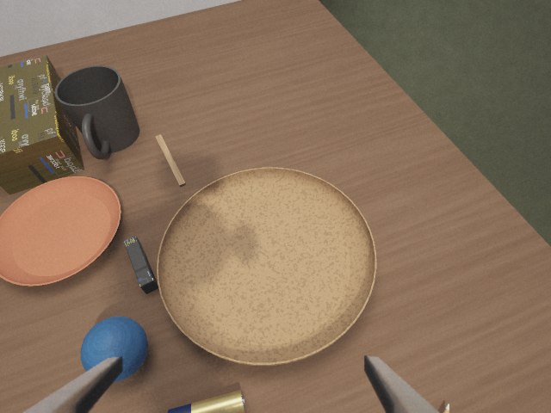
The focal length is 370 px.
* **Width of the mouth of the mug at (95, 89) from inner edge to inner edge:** 8 cm
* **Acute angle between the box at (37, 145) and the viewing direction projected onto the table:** 21°
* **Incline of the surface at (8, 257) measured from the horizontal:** 37°
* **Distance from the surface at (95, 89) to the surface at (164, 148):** 13 cm
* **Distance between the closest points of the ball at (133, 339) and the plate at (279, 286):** 3 cm
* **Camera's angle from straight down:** 35°
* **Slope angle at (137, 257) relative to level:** 0°
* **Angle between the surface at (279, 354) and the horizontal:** 35°
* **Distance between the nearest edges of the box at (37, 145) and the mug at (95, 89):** 1 cm
